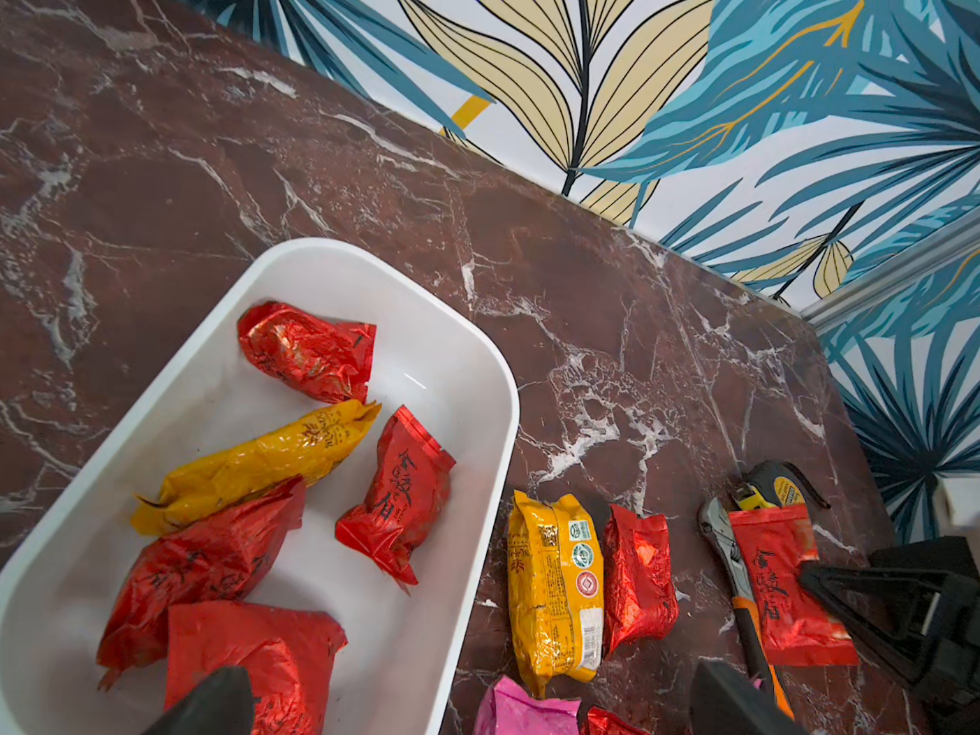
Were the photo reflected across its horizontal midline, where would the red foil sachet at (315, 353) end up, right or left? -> Left
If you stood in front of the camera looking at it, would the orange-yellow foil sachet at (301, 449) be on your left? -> No
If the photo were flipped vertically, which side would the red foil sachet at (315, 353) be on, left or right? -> Left
